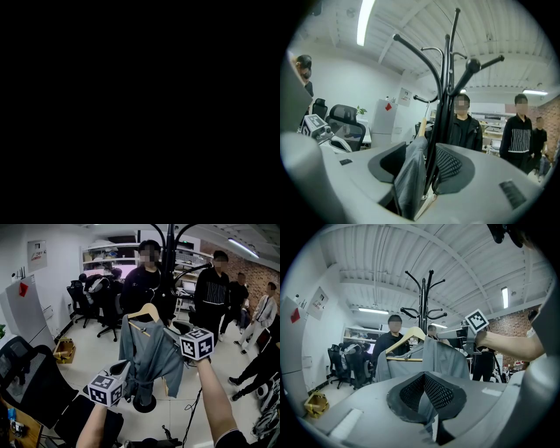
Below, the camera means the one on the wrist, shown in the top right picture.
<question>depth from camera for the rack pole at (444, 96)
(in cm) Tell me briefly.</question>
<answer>Around 18 centimeters.</answer>
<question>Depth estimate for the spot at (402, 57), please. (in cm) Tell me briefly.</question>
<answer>Depth: 153 centimeters.</answer>
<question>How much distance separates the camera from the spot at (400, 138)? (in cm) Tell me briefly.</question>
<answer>Roughly 216 centimeters.</answer>
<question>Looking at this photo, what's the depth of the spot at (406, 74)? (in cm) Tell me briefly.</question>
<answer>It's roughly 213 centimeters from the lens.</answer>
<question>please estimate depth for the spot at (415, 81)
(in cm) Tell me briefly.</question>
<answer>Around 243 centimeters.</answer>
